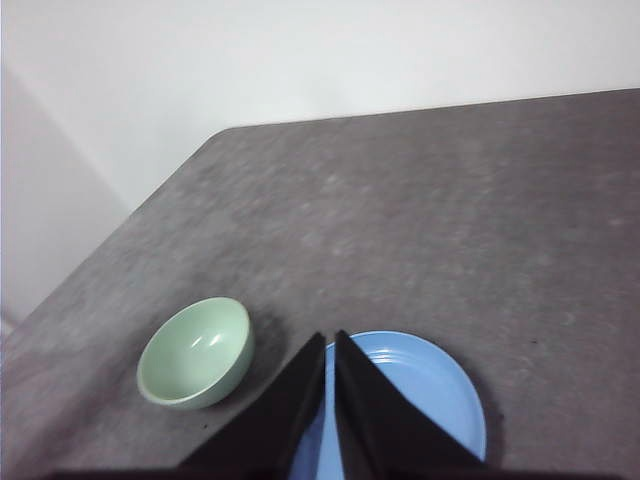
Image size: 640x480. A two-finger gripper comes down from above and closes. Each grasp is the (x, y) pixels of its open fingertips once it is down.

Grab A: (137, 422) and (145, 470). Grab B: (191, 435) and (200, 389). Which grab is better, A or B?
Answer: B

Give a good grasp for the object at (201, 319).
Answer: [[223, 347], [258, 313]]

